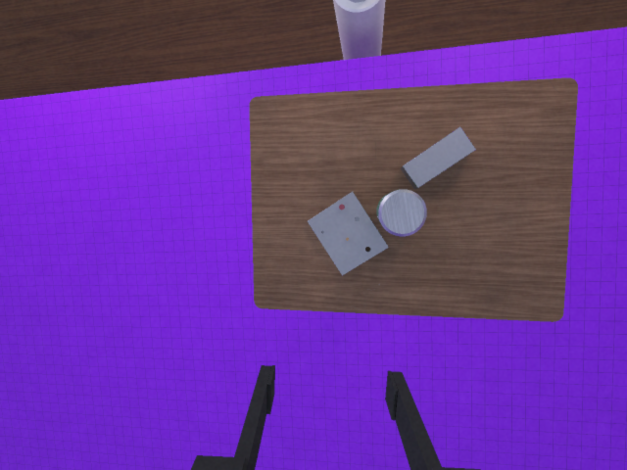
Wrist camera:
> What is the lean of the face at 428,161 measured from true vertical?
roughly 90°
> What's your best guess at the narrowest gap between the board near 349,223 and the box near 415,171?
roughly 8.9cm
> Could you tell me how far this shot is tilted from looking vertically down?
roughly 11°
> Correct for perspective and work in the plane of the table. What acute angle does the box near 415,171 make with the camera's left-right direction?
roughly 35°
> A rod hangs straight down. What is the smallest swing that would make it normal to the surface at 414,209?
roughly 0°
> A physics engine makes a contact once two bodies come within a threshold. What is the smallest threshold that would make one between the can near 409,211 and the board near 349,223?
roughly 1.1cm
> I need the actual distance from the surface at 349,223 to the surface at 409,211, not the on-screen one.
roughly 14.4cm
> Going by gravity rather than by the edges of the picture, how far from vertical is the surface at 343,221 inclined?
roughly 90°
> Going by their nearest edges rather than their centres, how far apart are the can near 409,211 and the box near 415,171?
roughly 1.5cm
